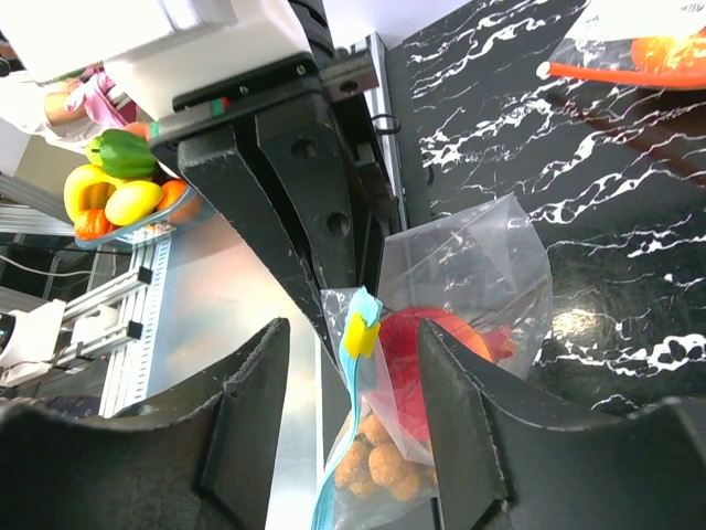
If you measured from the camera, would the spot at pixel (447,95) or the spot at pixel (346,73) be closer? The spot at pixel (346,73).
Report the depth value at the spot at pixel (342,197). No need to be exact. 15 cm.
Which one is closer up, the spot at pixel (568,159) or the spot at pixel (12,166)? The spot at pixel (568,159).
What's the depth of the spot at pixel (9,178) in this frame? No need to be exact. 189 cm.
